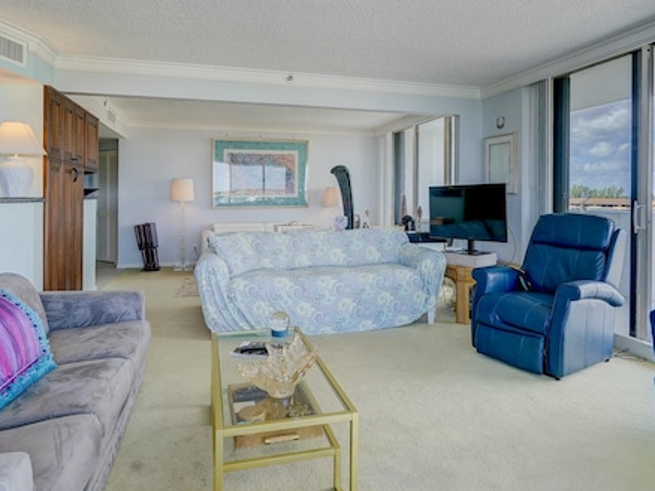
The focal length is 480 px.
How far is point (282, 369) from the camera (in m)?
1.994
